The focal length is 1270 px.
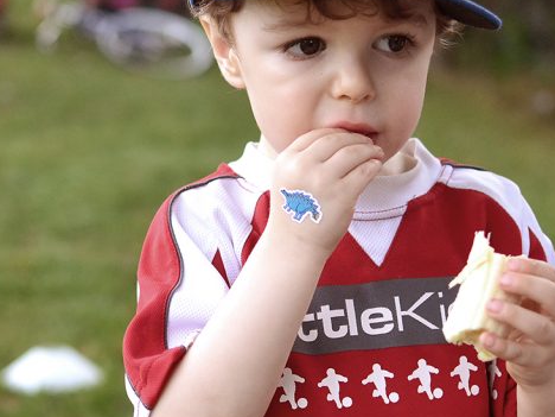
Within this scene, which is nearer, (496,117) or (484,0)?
(496,117)

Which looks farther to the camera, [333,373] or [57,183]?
[57,183]

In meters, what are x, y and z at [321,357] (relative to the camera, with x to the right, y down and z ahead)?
(0.06, 0.19, 1.62)

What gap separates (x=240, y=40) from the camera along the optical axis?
1609mm

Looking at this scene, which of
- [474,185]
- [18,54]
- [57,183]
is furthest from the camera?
[18,54]

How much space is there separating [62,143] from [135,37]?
12.5ft

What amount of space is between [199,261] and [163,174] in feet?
18.0

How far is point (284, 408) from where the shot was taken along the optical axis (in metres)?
1.61

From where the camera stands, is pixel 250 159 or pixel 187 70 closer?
pixel 250 159

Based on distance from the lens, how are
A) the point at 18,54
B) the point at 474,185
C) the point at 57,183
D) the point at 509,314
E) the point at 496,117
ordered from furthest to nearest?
the point at 18,54
the point at 496,117
the point at 57,183
the point at 474,185
the point at 509,314

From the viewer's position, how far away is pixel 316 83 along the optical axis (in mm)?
1541

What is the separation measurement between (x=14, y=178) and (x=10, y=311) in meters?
2.32

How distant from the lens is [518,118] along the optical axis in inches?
385

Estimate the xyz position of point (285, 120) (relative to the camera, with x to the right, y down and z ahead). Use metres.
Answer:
(0.01, -0.11, 1.57)

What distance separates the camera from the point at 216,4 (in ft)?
5.39

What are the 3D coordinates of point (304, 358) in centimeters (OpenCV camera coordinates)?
(3, 19, 162)

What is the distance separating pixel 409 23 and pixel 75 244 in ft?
14.9

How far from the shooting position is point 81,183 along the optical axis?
6.97 metres

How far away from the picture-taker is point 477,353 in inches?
65.0

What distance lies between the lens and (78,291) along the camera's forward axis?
522 cm

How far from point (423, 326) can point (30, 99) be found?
8475mm

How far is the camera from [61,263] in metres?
5.56

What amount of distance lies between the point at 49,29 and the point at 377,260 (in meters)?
11.4
